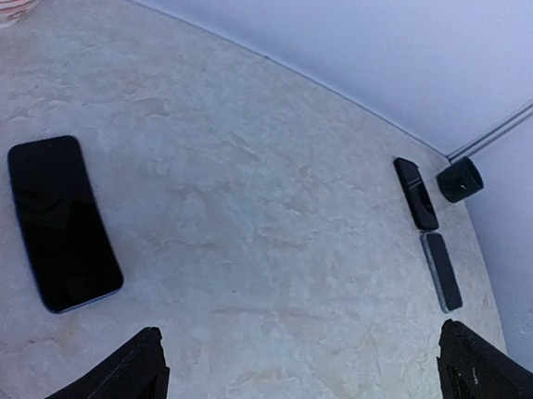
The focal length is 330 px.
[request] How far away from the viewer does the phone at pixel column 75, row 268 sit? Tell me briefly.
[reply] Estimated at 205 mm.
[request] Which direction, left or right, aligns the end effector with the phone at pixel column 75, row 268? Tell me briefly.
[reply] left
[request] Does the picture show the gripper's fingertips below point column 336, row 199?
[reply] Yes.
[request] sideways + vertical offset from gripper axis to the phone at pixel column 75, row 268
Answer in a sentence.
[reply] You'd move 170 mm left and 60 mm down.
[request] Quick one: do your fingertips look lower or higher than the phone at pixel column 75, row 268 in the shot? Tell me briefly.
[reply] In the shot, the fingertips appear lower than the phone at pixel column 75, row 268.
